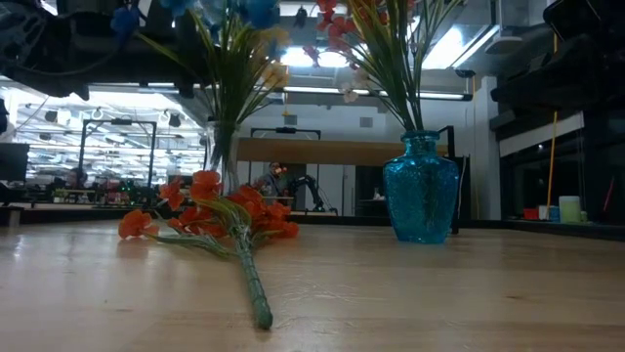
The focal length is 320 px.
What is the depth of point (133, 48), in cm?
37.5
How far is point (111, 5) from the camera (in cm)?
38.3
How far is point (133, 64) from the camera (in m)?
0.378
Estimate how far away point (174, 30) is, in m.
0.336
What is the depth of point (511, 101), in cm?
30.8
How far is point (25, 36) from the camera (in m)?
0.348
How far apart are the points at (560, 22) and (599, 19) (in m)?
0.037
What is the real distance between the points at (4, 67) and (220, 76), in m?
0.232
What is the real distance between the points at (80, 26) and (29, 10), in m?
0.068
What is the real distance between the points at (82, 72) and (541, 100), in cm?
48.2
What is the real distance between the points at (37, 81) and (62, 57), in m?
0.043
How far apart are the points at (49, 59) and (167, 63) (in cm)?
12.4
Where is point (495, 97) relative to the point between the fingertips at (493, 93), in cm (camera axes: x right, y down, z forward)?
0.0, 0.5, -0.3
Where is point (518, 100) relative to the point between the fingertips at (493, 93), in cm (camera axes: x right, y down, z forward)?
2.0, 0.8, -0.5
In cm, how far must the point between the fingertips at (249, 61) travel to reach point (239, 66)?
2.3
